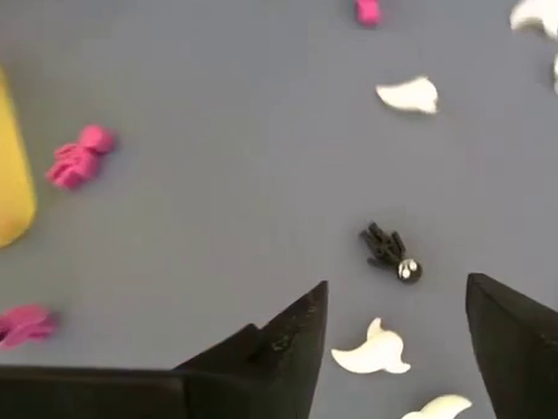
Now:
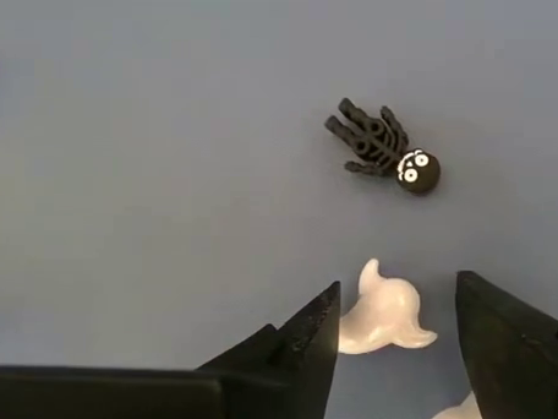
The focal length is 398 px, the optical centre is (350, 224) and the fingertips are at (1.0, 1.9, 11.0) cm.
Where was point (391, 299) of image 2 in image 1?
[385, 343]
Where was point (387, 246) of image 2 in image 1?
[386, 312]
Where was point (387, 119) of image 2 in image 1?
[395, 239]
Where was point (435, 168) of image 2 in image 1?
[419, 271]
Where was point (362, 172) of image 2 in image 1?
[377, 266]
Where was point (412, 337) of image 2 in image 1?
[396, 367]
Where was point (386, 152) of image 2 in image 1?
[393, 258]
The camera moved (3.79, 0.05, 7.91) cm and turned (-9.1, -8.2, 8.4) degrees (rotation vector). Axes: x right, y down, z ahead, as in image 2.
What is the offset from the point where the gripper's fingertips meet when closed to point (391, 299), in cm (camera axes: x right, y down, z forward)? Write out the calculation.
Match in image 1: (385, 343)
Lens distortion: small
Corrected for the turn = (385, 343) rotated by (9.1, 8.2, -8.4) degrees = (454, 269)
Shift in x = 454 − 391 = 63 px
Pixels from centre = 454 − 350 = 104 px
Depth = (focal length × move right − pixels from centre × move ahead) ÷ shift = (398 × 3.79 − 104 × 7.91) ÷ 63 = (1508.42 − 822.64) ÷ 63 = 685.78 ÷ 63 = 10.9 cm
Right of the camera = (x − centre x) × depth ÷ focal length = (391 − 350) × 10.9 ÷ 398 = 1.1 cm
Down from the camera = (y − centre y) × depth ÷ focal length = (299 − 224) × 10.9 ÷ 398 = 2.1 cm
Offset = (right, down, depth) − fingertips = (1.1, 2.1, 10.9) − (1.0, 1.9, 11.0) = (0.1, 0.2, -0.1) cm
Is that point where the fingertips would close? yes
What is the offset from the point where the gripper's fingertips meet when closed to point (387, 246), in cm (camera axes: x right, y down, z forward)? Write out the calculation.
Match in image 1: (386, 312)
Lens distortion: small
Corrected for the turn = (386, 312) rotated by (9.1, 8.2, -8.4) degrees = (451, 239)
Shift in x = 451 − 387 = 64 px
Pixels from centre = 451 − 350 = 101 px
Depth = (focal length × move right − pixels from centre × move ahead) ÷ shift = (398 × 3.79 − 101 × 7.91) ÷ 64 = (1508.42 − 798.91) ÷ 64 = 709.51 ÷ 64 = 11.1 cm
Right of the camera = (x − centre x) × depth ÷ focal length = (387 − 350) × 11.1 ÷ 398 = 1.0 cm
Down from the camera = (y − centre y) × depth ÷ focal length = (246 − 224) × 11.1 ÷ 398 = 0.6 cm
Offset = (right, down, depth) − fingertips = (1.0, 0.6, 11.1) − (1.0, 1.9, 11.0) = (0.0, -1.3, 0.1) cm
Is that point where the fingertips would close? maybe
